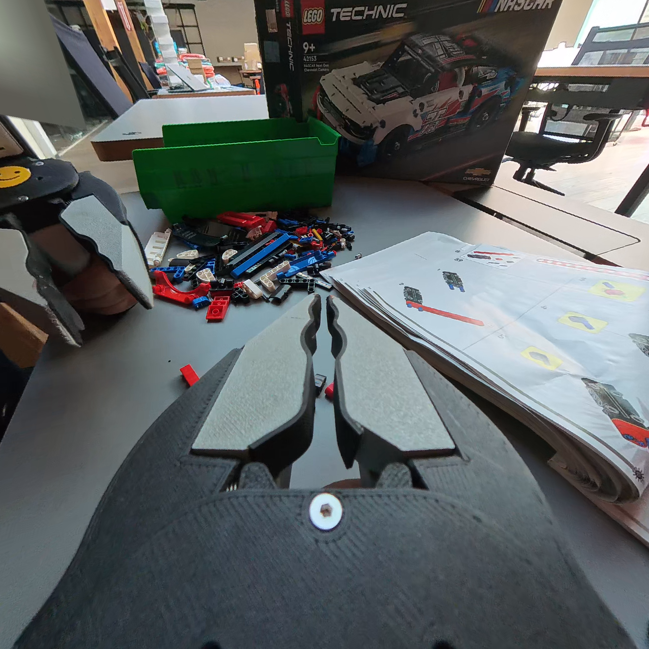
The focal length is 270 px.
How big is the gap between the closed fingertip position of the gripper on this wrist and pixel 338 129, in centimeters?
53.8

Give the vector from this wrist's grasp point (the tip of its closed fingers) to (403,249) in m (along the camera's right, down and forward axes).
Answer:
(0.104, -0.083, 0.202)

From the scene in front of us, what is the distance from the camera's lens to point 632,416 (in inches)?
5.87

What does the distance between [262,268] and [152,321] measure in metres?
0.131

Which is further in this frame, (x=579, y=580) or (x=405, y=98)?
(x=405, y=98)

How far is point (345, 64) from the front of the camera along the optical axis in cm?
47.3

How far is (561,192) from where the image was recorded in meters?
2.195

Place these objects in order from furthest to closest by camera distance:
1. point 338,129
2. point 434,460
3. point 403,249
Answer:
point 338,129 → point 403,249 → point 434,460

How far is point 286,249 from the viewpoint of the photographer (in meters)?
0.353

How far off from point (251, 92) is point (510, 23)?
2.583m

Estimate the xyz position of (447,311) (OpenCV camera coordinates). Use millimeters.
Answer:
(110, -12, 243)

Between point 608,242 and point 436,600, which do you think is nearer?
point 436,600

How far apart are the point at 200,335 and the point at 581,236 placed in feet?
1.647

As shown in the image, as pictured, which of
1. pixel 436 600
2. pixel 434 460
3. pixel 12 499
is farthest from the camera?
pixel 12 499

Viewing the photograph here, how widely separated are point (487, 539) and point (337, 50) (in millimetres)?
653

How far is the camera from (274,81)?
19.90 inches

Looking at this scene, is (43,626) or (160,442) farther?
(160,442)

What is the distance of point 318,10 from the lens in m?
0.437

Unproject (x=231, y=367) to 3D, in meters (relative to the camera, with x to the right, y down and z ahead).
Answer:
(-0.030, 0.014, 0.088)

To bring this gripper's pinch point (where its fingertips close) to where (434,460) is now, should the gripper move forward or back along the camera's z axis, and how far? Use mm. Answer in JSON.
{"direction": "back", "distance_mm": 90}

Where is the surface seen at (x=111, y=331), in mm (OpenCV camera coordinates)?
(-201, 6, 258)

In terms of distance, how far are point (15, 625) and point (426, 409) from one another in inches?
8.07

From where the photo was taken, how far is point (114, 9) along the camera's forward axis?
3848 millimetres

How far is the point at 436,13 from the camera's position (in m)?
0.407

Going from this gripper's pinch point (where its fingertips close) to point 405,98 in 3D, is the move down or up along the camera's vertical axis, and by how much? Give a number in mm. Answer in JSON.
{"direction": "up", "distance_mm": 387}

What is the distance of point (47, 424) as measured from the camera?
191 millimetres

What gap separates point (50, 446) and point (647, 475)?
0.342 metres
